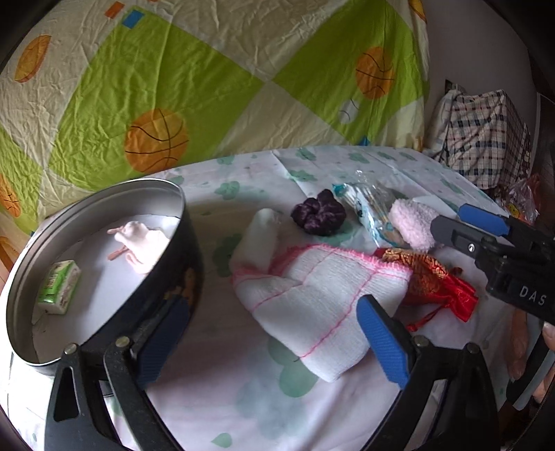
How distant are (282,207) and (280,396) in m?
0.224

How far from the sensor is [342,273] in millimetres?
150

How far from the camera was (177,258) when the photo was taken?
14.3cm

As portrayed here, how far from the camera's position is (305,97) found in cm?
40.5

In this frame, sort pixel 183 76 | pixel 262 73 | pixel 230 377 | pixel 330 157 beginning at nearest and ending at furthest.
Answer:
pixel 230 377
pixel 183 76
pixel 262 73
pixel 330 157

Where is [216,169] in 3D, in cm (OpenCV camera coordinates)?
(-11.2, -13.9, 40.8)

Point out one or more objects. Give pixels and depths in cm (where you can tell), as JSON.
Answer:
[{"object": "green tissue pack", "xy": [59, 288]}, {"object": "round dark tin", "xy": [104, 278], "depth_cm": 18.8}]

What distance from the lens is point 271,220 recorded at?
0.698 feet

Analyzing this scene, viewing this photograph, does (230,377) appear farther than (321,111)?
No

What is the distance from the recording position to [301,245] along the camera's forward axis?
0.225m

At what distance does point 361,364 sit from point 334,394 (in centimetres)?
3.0

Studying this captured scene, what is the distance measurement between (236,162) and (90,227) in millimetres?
313

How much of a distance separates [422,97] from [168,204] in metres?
0.686

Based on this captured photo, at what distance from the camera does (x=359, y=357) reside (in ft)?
0.350

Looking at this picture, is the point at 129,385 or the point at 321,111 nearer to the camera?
the point at 129,385

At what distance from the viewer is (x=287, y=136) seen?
0.461 metres

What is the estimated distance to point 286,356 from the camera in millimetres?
136

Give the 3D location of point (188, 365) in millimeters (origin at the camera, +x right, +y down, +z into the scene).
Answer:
(-62, 97, 130)
